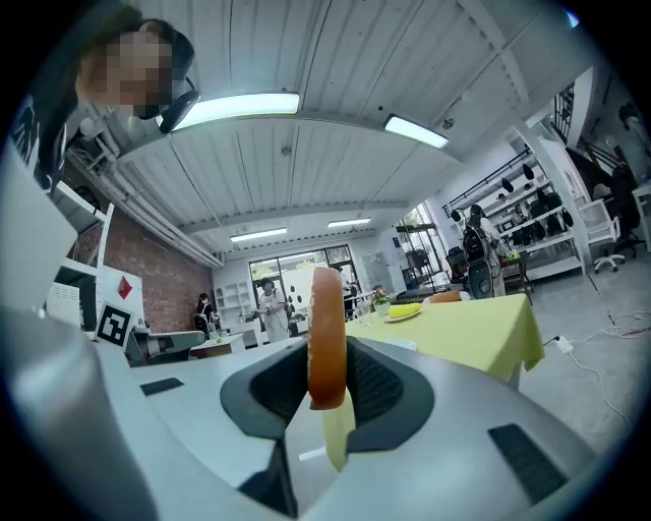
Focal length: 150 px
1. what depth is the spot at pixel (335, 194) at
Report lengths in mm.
That's 3050 millimeters.
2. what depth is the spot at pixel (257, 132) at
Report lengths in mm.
That's 1369 millimeters.
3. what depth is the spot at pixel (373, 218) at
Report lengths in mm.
That's 4405 millimeters.
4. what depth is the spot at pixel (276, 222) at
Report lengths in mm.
That's 3475 millimeters.
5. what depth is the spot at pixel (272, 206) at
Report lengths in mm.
That's 2850 millimeters.
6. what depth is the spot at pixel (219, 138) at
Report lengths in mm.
That's 1247 millimeters.
